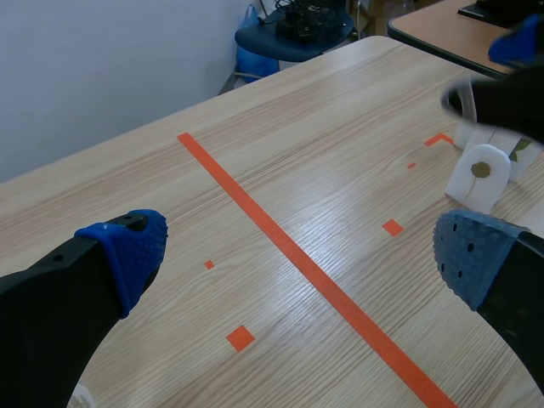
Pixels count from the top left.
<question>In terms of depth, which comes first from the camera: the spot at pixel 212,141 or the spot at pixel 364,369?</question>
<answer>the spot at pixel 364,369</answer>
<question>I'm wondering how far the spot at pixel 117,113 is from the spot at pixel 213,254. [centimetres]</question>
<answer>92.7 centimeters</answer>
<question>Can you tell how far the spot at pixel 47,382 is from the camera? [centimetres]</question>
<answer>7.0 centimeters</answer>
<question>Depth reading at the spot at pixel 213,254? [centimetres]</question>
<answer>38.0 centimeters</answer>
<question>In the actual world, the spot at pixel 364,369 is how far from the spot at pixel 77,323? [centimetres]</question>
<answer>27.7 centimeters</answer>
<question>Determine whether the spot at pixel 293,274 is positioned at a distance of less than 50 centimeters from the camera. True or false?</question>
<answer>true</answer>
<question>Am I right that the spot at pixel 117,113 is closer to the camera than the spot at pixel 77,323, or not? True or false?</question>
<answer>false</answer>
